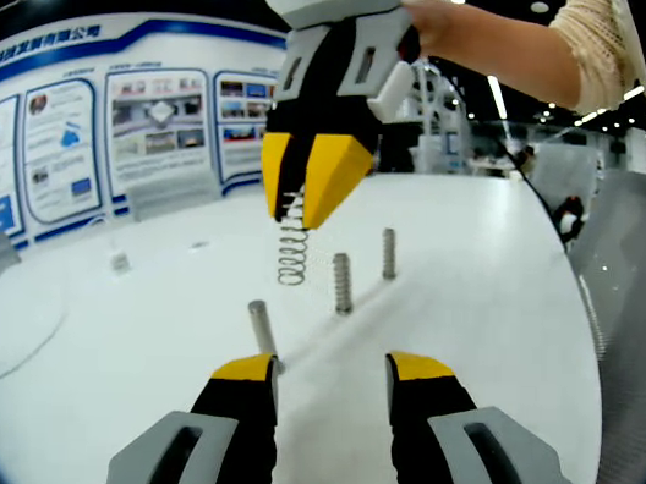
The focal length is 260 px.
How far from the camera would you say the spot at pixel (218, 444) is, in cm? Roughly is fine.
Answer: around 5 cm
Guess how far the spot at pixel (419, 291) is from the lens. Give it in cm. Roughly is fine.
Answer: around 26 cm
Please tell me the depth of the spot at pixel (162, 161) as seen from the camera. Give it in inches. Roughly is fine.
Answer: around 68 in
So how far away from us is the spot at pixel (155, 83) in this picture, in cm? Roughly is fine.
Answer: around 149 cm
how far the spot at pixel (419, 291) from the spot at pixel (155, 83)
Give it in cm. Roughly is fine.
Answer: around 233 cm
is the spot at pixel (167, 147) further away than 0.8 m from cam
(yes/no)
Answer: yes
